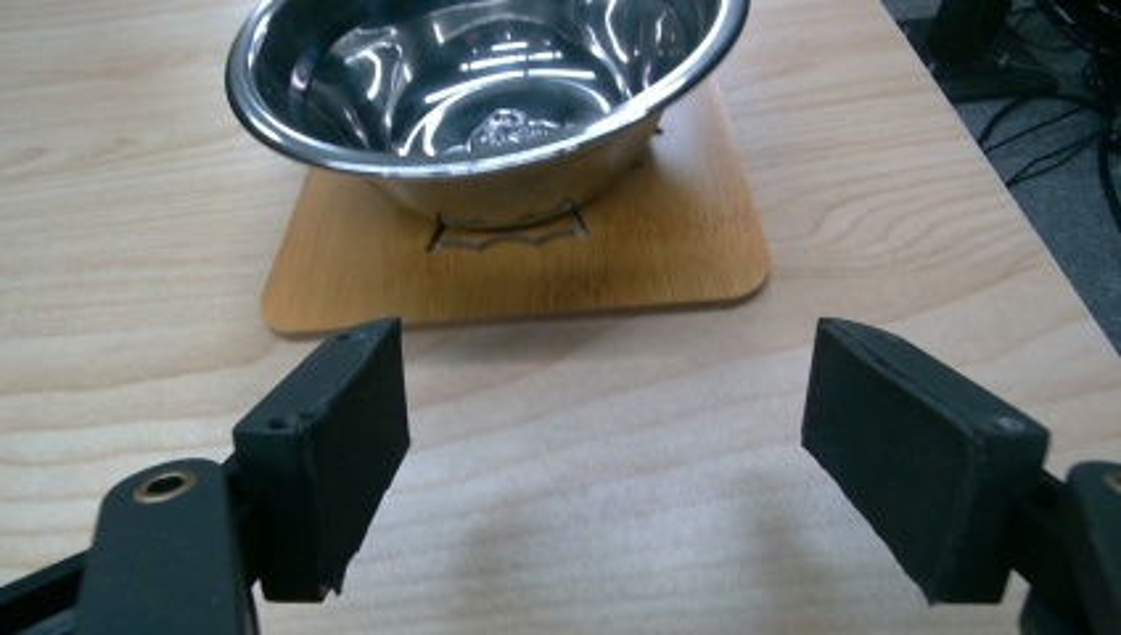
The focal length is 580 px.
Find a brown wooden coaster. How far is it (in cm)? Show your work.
Pixel: (659, 247)
Opposite edges: (266, 291), (747, 185)
Apparent span = √((747 − 266)² + (291 − 185)²) = 493 px
True span ≈ 14.1 cm
Depth = focal length × true span ÷ apparent span = 580 × 14.1 ÷ 493 = 16.6 cm
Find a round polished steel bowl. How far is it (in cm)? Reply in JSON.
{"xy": [485, 101], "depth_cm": 20.0}
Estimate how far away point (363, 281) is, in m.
0.162
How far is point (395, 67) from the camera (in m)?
0.192
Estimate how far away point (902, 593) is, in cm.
10.6
